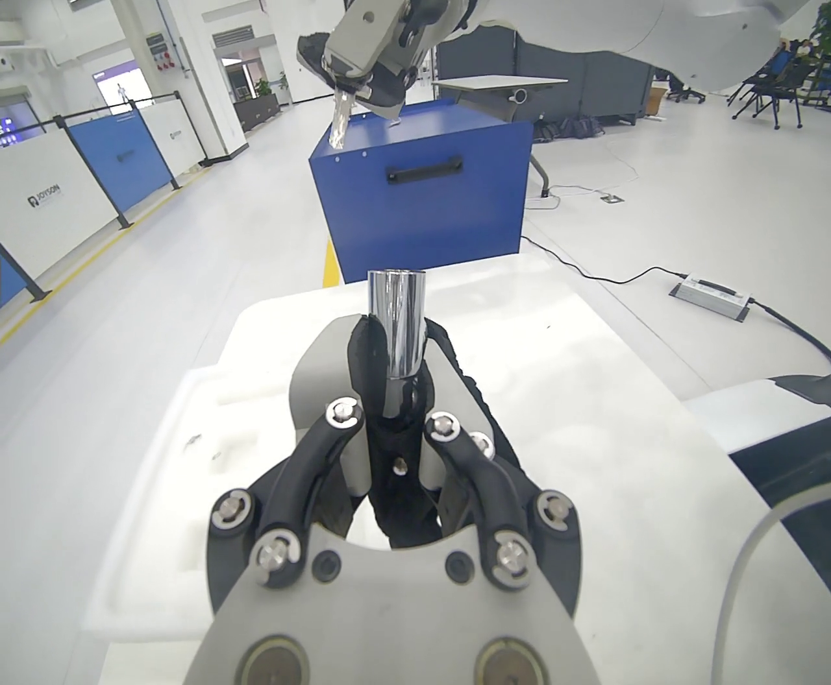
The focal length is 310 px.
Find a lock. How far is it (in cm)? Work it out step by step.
Pixel: (396, 324)
Opposite edges: (396, 269), (398, 379)
Apparent span = √((398 − 396)² + (379 − 269)²) = 110 px
Real span ≈ 3.9 cm
Distance = focal length × real span / apparent span = 310 × 3.9 / 110 = 11.0 cm
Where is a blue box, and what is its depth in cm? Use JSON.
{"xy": [421, 201], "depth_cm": 59.5}
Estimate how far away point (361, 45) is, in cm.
13.7
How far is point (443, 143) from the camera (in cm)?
54.4
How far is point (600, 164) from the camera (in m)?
2.66
